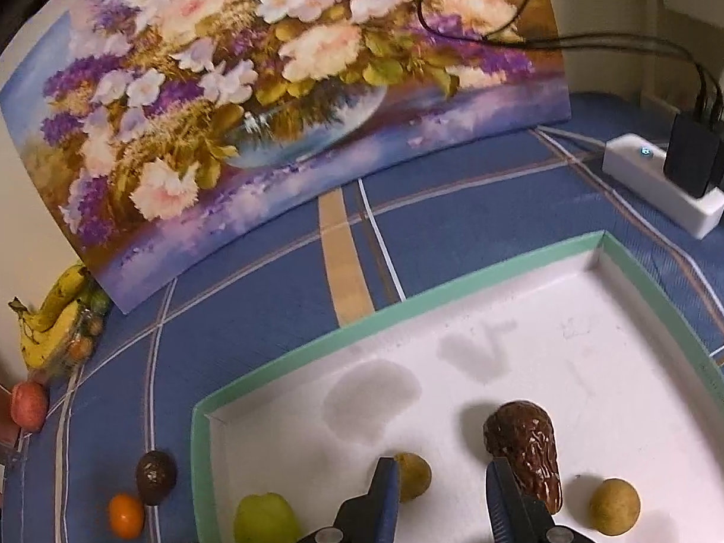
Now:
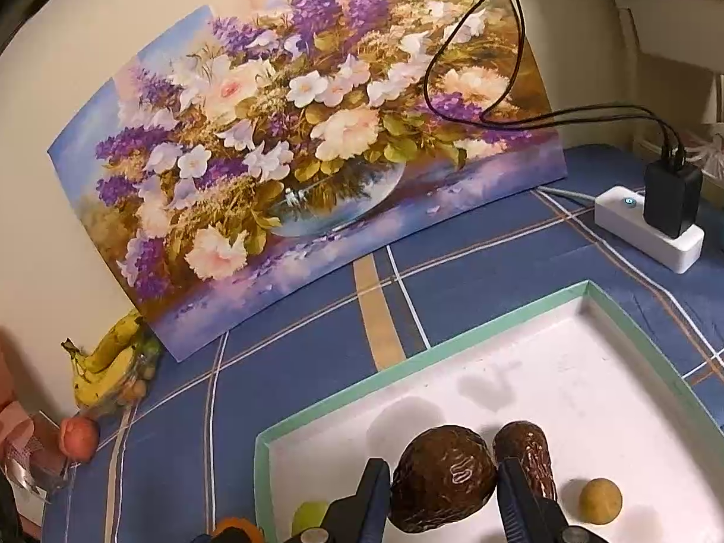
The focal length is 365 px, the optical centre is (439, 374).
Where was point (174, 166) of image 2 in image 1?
[123, 94]
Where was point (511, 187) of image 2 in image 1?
[507, 123]
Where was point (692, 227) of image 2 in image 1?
[715, 190]
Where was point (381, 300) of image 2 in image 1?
[348, 239]
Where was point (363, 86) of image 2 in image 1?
[346, 1]
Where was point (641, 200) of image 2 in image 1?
[659, 152]
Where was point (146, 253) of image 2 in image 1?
[90, 195]
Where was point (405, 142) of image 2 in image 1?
[390, 64]
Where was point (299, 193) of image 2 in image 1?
[261, 118]
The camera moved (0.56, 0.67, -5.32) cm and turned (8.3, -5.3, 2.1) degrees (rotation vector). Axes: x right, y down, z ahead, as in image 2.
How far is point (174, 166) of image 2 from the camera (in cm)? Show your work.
In image 1: (123, 94)
Lens distortion: too large to triangulate
Depth by eye ≈ 27.4 cm
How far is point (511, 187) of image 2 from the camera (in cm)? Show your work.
In image 1: (507, 123)
Lens distortion: too large to triangulate
Depth by eye ≈ 39.1 cm
